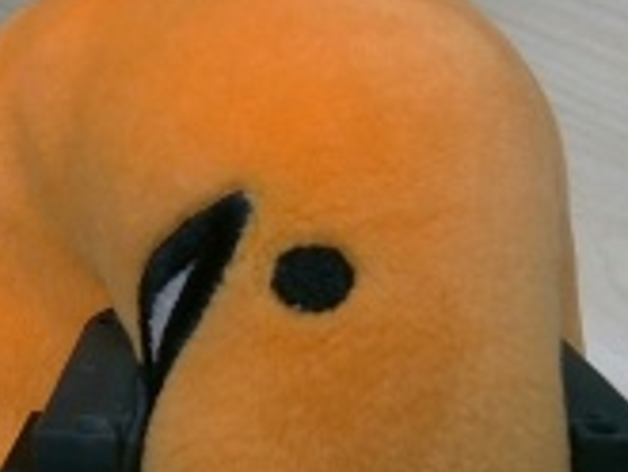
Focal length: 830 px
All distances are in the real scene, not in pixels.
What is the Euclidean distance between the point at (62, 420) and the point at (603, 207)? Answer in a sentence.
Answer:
The segment joining the point at (62, 420) and the point at (603, 207) has a length of 22.0 cm.
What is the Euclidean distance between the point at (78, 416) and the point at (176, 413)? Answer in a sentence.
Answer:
The segment joining the point at (78, 416) and the point at (176, 413) has a length of 1.0 cm.
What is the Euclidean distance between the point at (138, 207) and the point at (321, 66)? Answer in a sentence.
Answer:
The segment joining the point at (138, 207) and the point at (321, 66) has a length of 2.1 cm.
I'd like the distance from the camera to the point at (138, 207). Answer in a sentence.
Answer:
The point at (138, 207) lies at roughly 7.8 cm from the camera.
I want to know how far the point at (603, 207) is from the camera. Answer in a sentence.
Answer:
In camera coordinates, the point at (603, 207) has a depth of 26.1 cm.
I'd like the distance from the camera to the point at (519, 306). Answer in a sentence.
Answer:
The photo places the point at (519, 306) at a depth of 7.3 cm.
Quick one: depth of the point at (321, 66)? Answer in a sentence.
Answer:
The point at (321, 66) sits 7.6 cm from the camera.
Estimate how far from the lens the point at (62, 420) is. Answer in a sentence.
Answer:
Looking through the camera, the point at (62, 420) is about 7.1 cm away.
